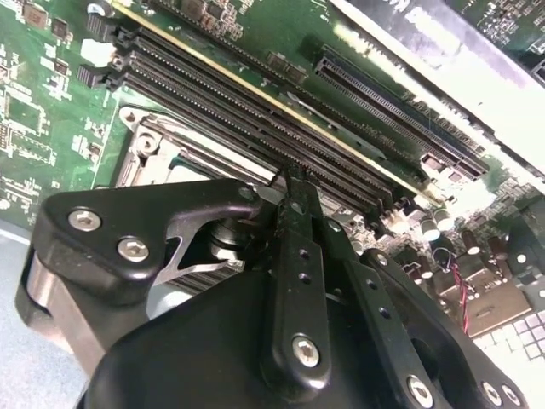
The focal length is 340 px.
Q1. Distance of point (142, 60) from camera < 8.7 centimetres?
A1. nope

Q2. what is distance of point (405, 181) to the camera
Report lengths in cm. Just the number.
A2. 12.8

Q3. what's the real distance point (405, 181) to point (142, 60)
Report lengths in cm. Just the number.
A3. 11.4

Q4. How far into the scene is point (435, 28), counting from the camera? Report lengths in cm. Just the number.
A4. 6.1

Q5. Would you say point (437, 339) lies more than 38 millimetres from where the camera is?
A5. yep

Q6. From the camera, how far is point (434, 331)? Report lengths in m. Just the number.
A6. 0.092

